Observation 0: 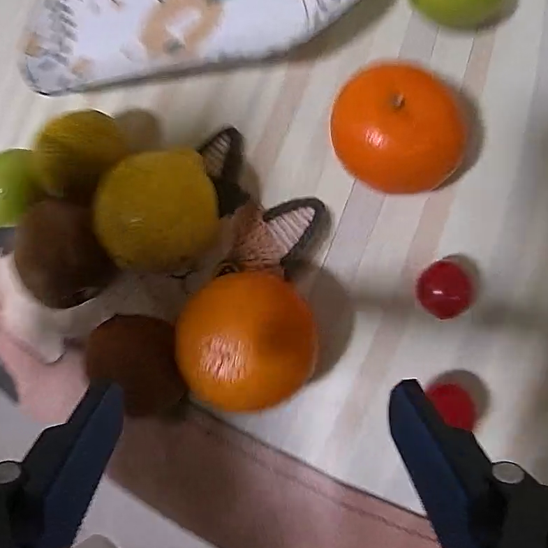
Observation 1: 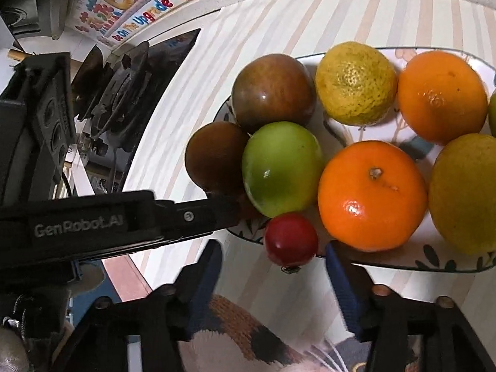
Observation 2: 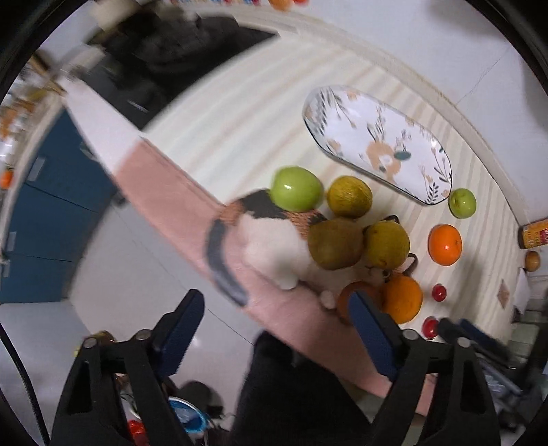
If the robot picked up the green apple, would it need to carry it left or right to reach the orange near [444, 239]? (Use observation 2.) Right.
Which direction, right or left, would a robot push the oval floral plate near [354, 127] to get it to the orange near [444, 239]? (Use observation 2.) Right.
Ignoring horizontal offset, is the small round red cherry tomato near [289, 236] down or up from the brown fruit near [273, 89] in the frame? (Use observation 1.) Down.
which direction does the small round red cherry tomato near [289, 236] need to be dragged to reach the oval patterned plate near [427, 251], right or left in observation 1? Right.
